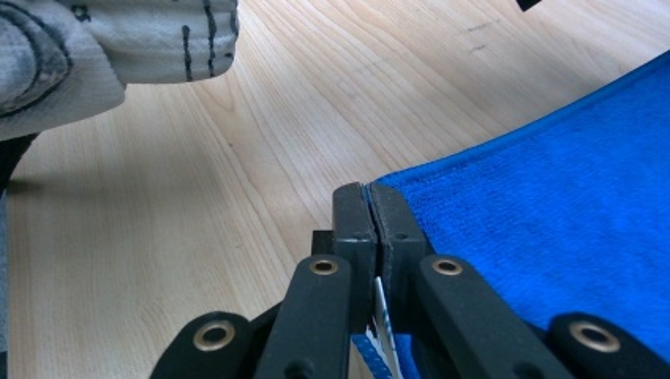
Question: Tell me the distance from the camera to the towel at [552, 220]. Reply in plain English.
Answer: From the look of it, the towel at [552, 220] is 166 millimetres from the camera.

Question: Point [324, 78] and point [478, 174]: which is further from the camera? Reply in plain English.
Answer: Of point [324, 78] and point [478, 174], the camera is farther from point [324, 78].

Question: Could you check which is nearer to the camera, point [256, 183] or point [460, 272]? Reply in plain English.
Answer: Between point [460, 272] and point [256, 183], the nearer to the camera turns out to be point [460, 272].

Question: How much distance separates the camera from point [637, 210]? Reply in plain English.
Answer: From the look of it, point [637, 210] is 167 millimetres from the camera.

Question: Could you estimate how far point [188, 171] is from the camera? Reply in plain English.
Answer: The distance from the camera to point [188, 171] is 188 millimetres.

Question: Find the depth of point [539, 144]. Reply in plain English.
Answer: The picture puts point [539, 144] at a depth of 190 millimetres.

